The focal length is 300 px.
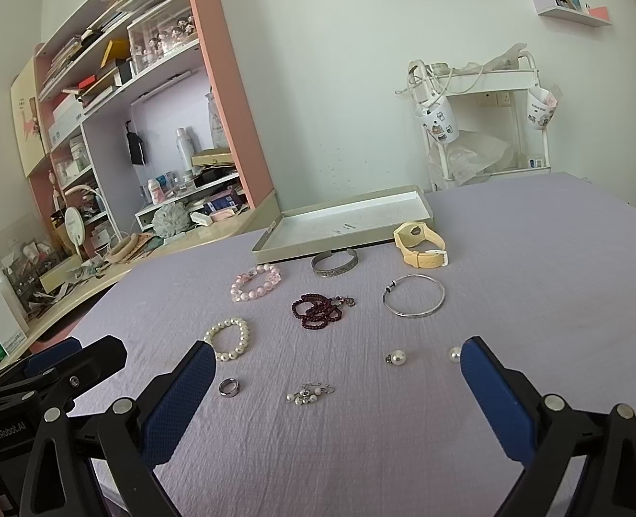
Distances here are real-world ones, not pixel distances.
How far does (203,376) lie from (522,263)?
0.352 m

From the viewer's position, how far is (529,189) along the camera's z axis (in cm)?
46.5

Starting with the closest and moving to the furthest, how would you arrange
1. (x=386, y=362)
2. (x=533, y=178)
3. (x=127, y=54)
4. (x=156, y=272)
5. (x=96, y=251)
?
(x=386, y=362), (x=533, y=178), (x=156, y=272), (x=127, y=54), (x=96, y=251)

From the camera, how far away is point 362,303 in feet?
1.078

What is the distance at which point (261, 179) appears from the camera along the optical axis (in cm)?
99.2

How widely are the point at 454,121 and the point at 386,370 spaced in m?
0.651

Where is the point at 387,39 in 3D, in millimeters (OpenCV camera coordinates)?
(228, -765, 801)

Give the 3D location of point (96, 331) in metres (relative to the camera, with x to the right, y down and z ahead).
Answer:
(-0.443, 0.143, 0.450)

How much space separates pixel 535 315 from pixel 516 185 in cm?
39.6

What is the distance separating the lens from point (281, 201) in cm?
113.3

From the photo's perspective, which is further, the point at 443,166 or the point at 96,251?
the point at 96,251

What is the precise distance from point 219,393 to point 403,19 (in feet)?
3.803

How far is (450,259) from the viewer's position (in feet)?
1.149

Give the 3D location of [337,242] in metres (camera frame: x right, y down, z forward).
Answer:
(0.030, -0.024, 0.447)

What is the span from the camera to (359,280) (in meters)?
0.369

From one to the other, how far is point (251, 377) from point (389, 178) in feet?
3.082

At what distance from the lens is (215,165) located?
914 millimetres

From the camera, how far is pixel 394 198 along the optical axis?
0.577m

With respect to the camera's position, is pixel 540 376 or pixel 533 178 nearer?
pixel 540 376

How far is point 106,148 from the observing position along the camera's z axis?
0.915 meters

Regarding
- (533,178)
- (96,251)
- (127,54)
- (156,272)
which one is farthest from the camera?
(96,251)

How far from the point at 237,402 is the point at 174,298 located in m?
0.299

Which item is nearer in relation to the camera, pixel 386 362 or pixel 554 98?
pixel 386 362
